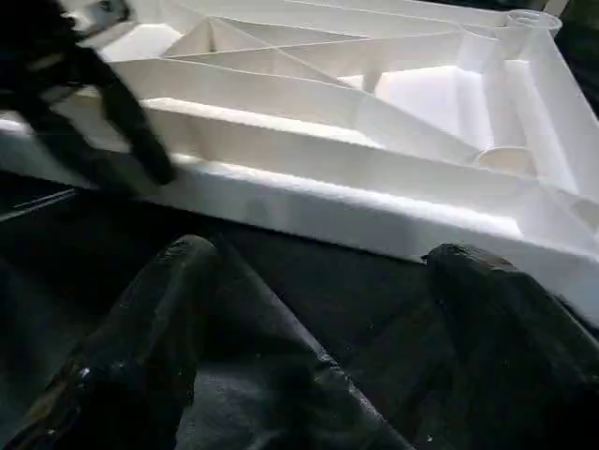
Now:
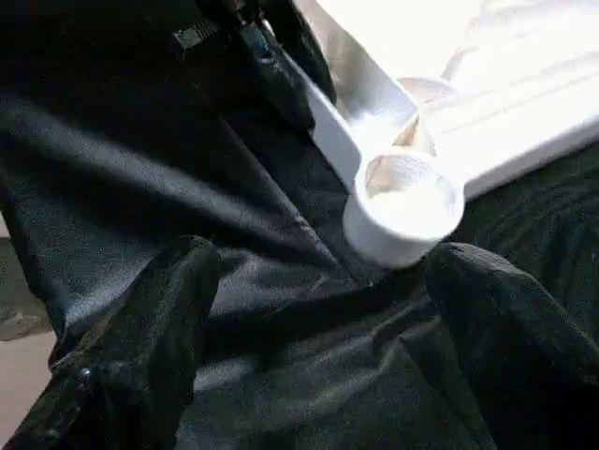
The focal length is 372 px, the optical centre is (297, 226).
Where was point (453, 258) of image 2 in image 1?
on the gripper
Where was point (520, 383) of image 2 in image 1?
on the gripper
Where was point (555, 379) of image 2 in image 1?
on the gripper
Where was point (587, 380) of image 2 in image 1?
on the gripper
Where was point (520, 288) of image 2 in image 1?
on the gripper
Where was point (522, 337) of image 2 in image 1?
on the gripper
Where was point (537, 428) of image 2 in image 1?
on the gripper
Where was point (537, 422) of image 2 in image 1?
on the gripper
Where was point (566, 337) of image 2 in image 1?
on the gripper
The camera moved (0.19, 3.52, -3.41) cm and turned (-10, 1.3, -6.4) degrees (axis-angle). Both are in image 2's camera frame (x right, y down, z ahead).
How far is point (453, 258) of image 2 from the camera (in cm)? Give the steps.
Same point in image 1: it moves with the camera, so can't triangulate
Depth ≈ 8.7 cm
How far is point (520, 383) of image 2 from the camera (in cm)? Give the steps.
Same point in image 1: it moves with the camera, so can't triangulate
Depth ≈ 6.5 cm
